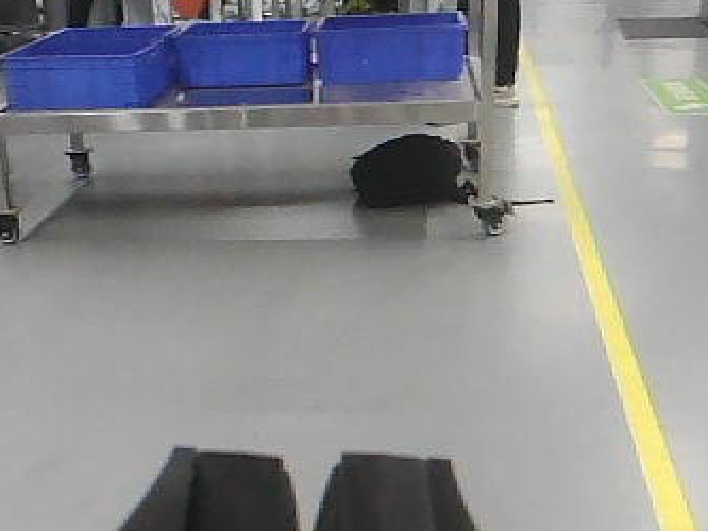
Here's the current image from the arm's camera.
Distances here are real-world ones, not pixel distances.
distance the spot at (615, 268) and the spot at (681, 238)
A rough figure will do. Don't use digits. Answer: One foot.
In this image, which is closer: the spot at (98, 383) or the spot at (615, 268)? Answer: The spot at (98, 383).
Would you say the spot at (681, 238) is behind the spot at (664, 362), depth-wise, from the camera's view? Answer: Yes.
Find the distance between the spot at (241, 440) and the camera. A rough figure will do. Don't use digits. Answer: Six feet.
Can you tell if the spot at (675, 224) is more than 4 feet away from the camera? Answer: Yes.
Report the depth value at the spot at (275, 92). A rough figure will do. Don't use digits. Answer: Ten feet.
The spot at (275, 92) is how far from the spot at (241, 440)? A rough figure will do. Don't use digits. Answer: Five feet.
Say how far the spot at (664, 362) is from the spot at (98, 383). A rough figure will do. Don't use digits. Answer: Four feet.
